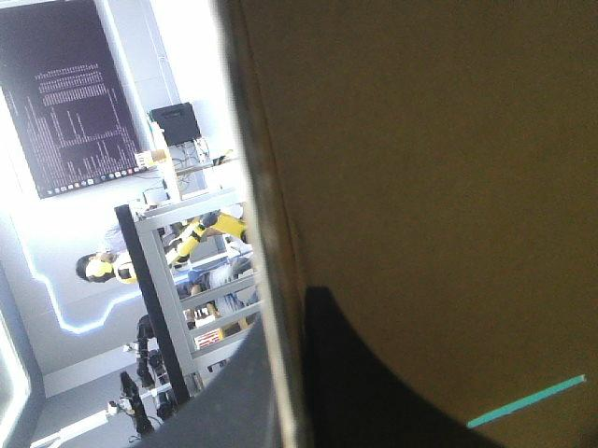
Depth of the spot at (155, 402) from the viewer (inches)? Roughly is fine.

79

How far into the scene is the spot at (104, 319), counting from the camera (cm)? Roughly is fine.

538

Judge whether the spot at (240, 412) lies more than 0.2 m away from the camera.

no

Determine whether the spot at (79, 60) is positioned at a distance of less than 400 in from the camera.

yes

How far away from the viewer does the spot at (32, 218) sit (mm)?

5103

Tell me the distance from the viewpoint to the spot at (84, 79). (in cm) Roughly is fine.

510

